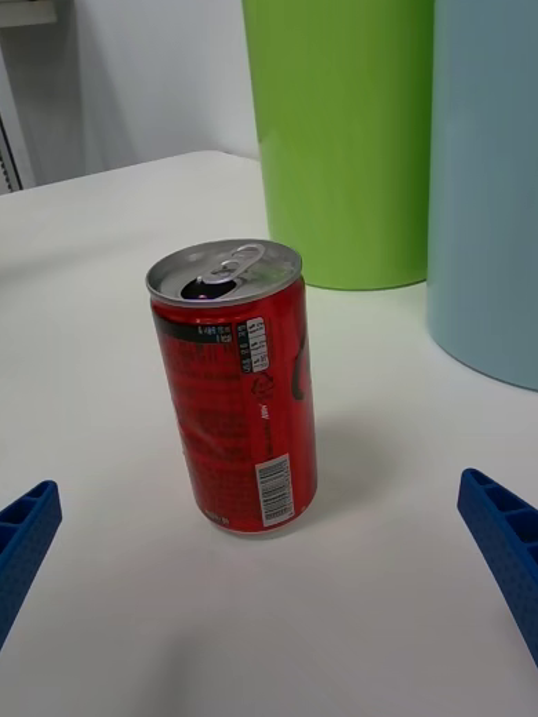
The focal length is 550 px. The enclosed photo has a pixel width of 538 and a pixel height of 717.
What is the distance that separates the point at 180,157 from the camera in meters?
0.872

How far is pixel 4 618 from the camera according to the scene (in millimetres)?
105

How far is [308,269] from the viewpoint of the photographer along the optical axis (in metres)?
0.396

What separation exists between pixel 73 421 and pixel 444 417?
0.191 metres

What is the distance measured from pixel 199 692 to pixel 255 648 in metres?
0.021

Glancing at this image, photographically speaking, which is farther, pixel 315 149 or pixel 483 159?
pixel 315 149

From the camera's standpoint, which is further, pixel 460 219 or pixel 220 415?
pixel 460 219

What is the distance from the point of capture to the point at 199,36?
32.28 inches

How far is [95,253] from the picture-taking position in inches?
20.20

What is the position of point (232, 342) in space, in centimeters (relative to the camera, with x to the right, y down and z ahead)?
(-1.1, -0.5, 16.4)

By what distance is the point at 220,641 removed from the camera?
0.178 meters

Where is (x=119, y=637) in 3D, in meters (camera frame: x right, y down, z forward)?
(-0.050, 0.093, 0.182)

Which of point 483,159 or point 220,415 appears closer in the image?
point 220,415

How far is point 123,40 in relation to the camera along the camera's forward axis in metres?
1.059

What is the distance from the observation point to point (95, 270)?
473mm

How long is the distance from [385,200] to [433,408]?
0.153 meters

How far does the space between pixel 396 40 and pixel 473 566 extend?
0.276m
